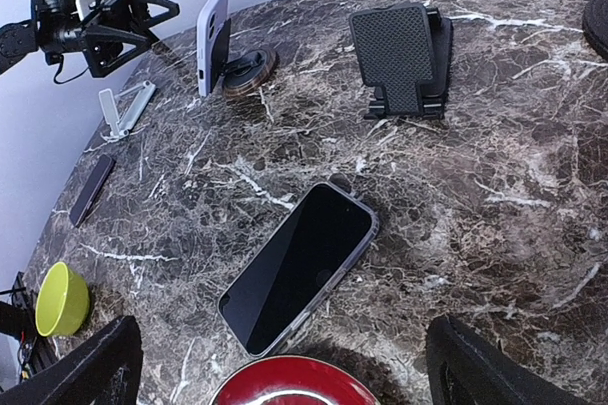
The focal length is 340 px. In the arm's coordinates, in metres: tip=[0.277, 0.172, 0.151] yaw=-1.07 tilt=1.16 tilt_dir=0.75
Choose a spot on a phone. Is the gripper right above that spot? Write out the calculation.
Phone: at (330, 227)
Where the gripper would land: (396, 358)
Error right in the image ≈ -0.037 m
Error up in the image ≈ 0.106 m
Image right, in the arm's axes = (cos(yaw), sin(yaw)) = (cos(-1.07), sin(-1.07)) = (0.480, -0.877)
Image up, in the arm's axes = (-sin(yaw), cos(yaw)) = (0.877, 0.480)
Move = error right × image right + error up × image up = -0.037 × (0.480, -0.877) + 0.106 × (0.877, 0.480) = (0.075, 0.083) m
Goal = tip + move = (0.277, 0.172) + (0.075, 0.083) = (0.352, 0.255) m
Distance to move = √(0.075² + 0.083²) = 0.112 m
Lined up (within 0.02 m)? 0.112 ≥ 0.02, so no
